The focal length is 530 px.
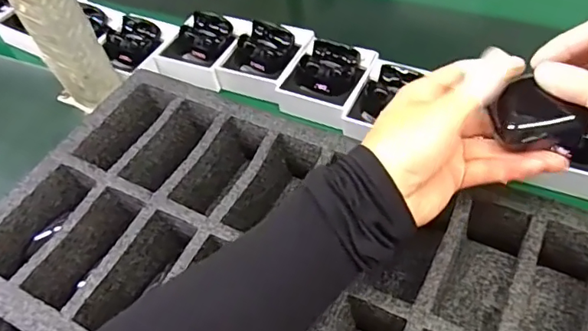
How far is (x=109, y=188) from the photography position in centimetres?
42.6

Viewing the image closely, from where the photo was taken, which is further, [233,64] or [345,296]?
[233,64]

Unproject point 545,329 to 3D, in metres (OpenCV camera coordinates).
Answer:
(0.175, 0.113, 0.362)

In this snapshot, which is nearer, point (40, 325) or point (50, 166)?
point (40, 325)

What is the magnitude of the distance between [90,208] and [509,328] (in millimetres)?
307

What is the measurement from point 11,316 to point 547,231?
0.359m

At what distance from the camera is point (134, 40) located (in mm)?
618

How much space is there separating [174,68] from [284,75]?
0.143 meters

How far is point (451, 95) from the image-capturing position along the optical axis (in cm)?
29.4

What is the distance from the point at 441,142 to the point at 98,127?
31.1cm

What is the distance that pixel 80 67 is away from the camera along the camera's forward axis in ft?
1.789

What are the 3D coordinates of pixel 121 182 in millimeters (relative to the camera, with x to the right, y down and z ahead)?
(-134, 12, 429)

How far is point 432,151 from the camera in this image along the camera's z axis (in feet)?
0.921

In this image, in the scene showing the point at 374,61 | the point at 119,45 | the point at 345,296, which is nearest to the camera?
the point at 345,296

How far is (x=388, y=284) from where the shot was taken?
404mm

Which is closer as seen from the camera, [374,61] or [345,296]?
[345,296]

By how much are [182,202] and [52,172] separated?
0.111 meters

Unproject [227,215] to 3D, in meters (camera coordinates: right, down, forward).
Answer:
(-0.047, 0.035, 0.393)

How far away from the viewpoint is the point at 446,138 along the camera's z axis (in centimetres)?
28.4

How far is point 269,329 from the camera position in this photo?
0.922 ft

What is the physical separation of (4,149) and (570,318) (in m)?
0.579

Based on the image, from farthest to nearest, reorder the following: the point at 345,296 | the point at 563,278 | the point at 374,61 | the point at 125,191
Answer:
the point at 374,61
the point at 125,191
the point at 563,278
the point at 345,296

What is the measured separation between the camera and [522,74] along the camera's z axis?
0.306 m
